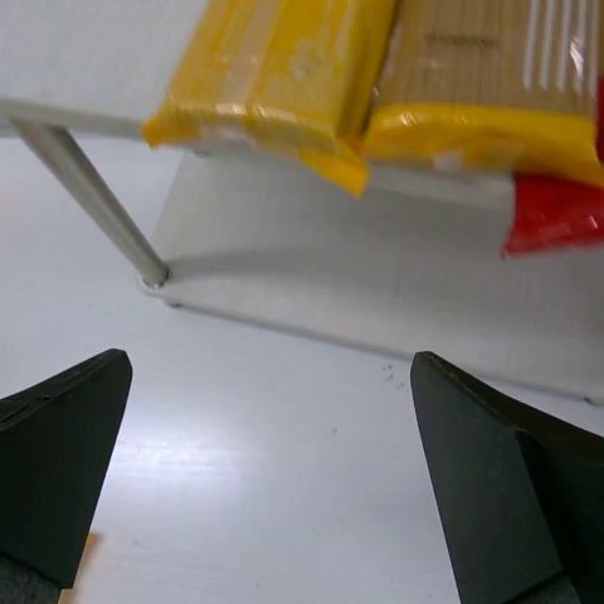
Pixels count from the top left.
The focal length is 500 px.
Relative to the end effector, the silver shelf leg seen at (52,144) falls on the left.
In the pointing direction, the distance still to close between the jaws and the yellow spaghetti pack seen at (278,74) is 10 centimetres.
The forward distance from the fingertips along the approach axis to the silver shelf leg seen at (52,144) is 16 centimetres.
